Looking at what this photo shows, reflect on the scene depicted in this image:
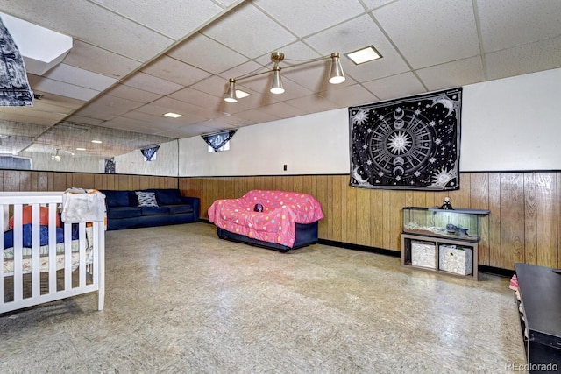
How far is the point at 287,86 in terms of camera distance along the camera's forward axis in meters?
3.56

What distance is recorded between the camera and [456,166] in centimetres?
349

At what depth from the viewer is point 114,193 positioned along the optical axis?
20.6 feet

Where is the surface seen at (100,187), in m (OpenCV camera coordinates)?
(-4.27, 0.00, 6.45)

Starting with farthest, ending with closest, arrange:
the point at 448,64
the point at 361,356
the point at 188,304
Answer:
the point at 448,64, the point at 188,304, the point at 361,356

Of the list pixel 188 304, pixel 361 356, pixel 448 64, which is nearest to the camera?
pixel 361 356

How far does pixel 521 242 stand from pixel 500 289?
0.74 metres

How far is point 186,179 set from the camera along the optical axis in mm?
7730

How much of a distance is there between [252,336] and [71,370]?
104 centimetres

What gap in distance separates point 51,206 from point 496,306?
3.71 m

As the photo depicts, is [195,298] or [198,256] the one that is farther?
[198,256]

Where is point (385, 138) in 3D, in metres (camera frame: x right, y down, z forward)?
(1.55, -0.71, 4.02)

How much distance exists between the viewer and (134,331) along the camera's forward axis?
1.91m

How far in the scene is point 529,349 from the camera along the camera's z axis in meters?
1.32

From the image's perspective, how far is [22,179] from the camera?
215 inches

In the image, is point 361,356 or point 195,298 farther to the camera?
point 195,298

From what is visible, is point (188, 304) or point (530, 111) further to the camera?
point (530, 111)

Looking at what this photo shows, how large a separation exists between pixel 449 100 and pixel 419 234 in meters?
1.77

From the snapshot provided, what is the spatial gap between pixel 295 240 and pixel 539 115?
3326 millimetres

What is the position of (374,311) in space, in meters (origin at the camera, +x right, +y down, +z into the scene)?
(0.78, 1.03, 2.25)

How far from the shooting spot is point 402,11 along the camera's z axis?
202 centimetres

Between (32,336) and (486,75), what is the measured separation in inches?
189

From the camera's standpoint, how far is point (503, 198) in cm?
321
